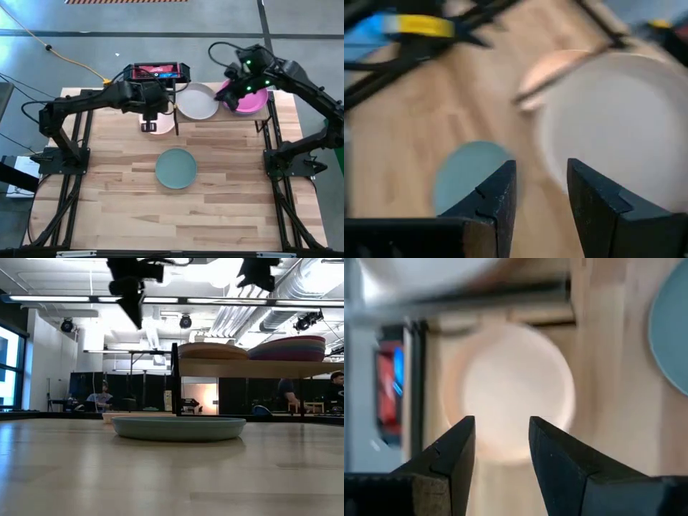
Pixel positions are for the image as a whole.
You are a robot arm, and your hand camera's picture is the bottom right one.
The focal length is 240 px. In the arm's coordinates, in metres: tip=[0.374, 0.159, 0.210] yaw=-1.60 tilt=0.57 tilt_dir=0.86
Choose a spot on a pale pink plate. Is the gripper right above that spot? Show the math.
Pale pink plate: at (509, 391)
Spot straight below the gripper: (566, 400)
Offset right in the image ~ -0.078 m
Offset up in the image ~ 0.011 m
Image right, in the arm's axes = (cos(yaw), sin(yaw)) = (cos(-1.60), sin(-1.60)) = (-0.029, -1.000)
Image up, in the arm's axes = (-sin(yaw), cos(yaw)) = (1.000, -0.029)
Move = offset right * image right + offset up * image up = -0.078 * (-0.029, -1.000) + 0.011 * (1.000, -0.029) = (0.013, 0.078) m
Goal = tip + move = (0.374, 0.159) + (0.013, 0.078) = (0.387, 0.237) m
Distance to move = sqrt(0.013**2 + 0.078**2) = 0.079 m
Lined up (within 0.02 m)? 0.079 >= 0.02, so no
